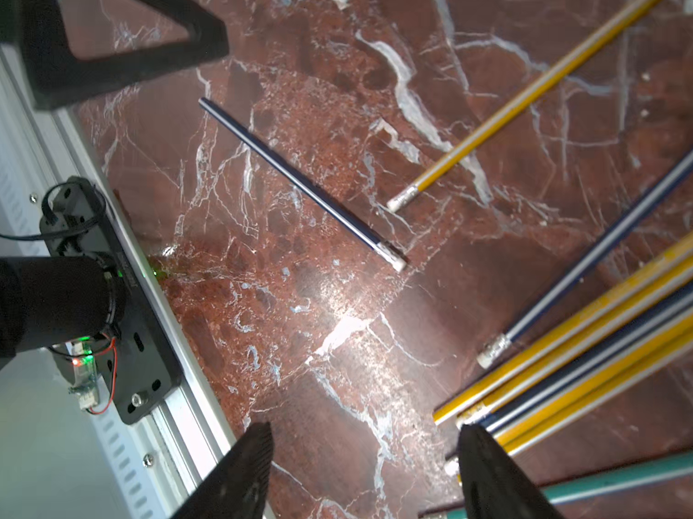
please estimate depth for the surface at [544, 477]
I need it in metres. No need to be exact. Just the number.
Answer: 0.15
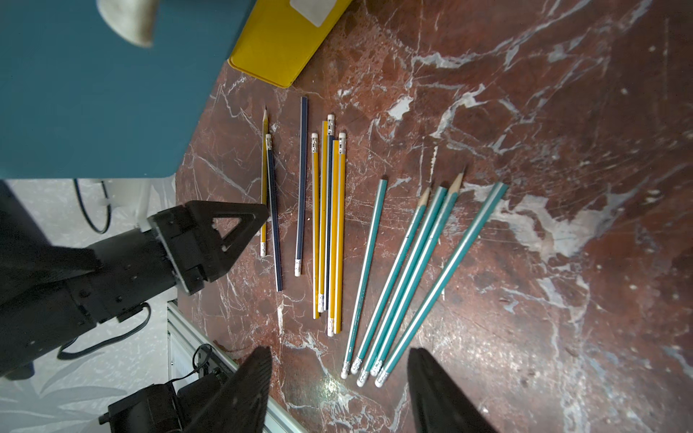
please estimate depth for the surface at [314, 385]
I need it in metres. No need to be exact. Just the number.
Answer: 0.28
